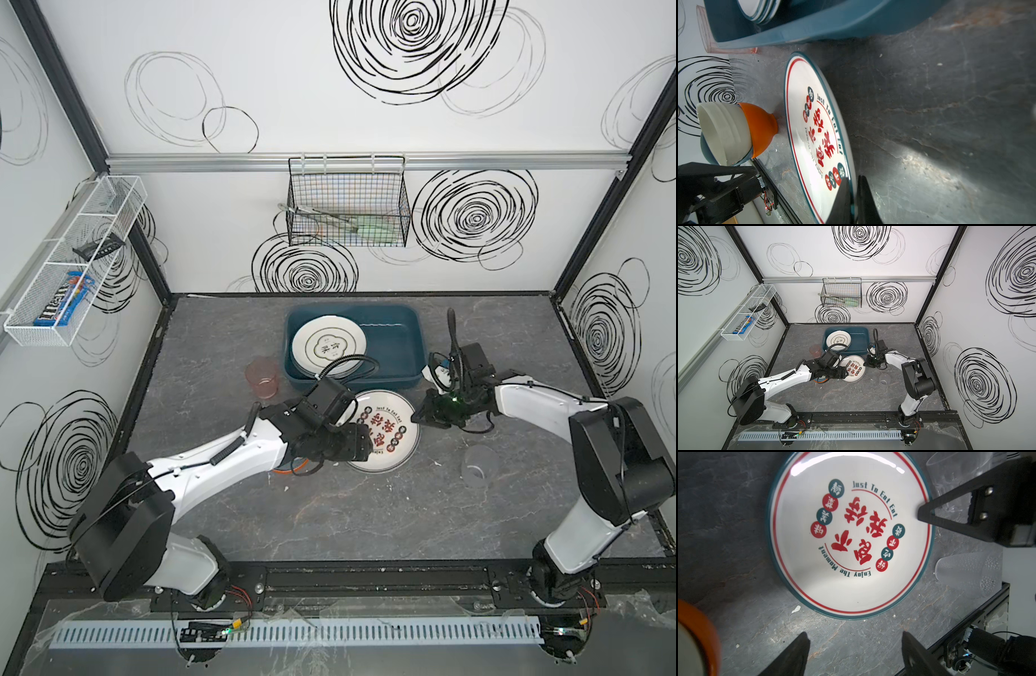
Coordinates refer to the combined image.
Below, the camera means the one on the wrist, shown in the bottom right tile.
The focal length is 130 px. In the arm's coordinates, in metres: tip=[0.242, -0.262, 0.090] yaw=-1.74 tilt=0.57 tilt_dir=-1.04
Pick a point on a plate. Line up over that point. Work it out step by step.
Plate: at (850, 535)
Going straight down, the gripper lands at: (830, 605)
Error right in the image ≈ 0.029 m
Error up in the image ≈ 0.080 m
Image right, in the arm's axes = (cos(yaw), sin(yaw)) = (cos(-1.74), sin(-1.74)) = (-0.168, -0.986)
Image up, in the arm's axes = (-sin(yaw), cos(yaw)) = (0.986, -0.168)
Move = error right × image right + error up × image up = 0.029 × (-0.168, -0.986) + 0.080 × (0.986, -0.168) = (0.074, -0.042) m
Target = tip + move = (0.242, -0.262) + (0.074, -0.042) = (0.316, -0.304) m
Distance to move = √(0.074² + (-0.042)²) = 0.085 m
Already lined up (within 0.02 m)? 0.085 ≥ 0.02, so no
